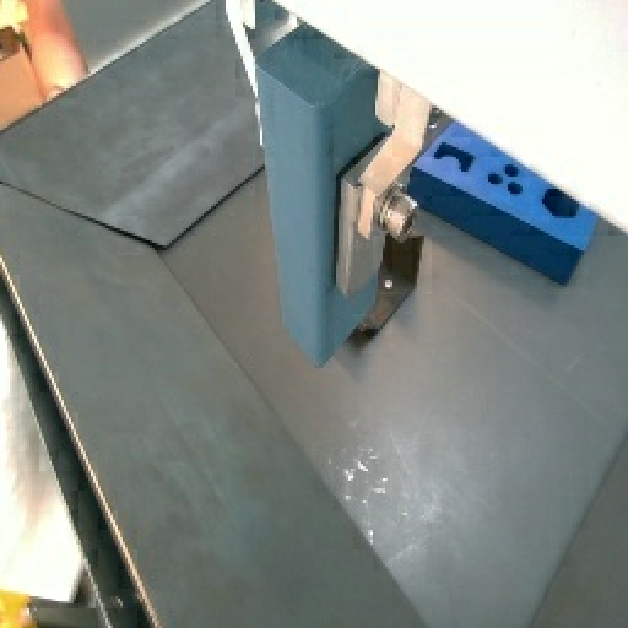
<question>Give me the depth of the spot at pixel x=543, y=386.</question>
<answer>The spot at pixel x=543, y=386 sits about 42.7 cm away.</answer>
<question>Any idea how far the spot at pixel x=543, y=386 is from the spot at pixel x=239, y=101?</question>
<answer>Straight line: 52.8 cm.</answer>
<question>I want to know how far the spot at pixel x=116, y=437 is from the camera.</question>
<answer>Depth: 30.4 cm.</answer>
